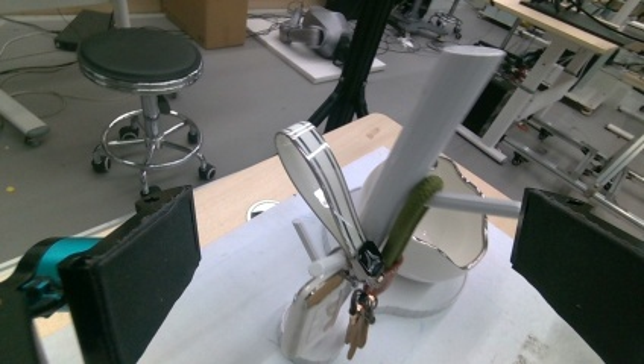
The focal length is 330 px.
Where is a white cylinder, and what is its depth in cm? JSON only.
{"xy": [468, 64], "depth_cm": 11.3}
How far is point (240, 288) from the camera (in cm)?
29.9
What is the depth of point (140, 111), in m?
1.173
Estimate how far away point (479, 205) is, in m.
0.144
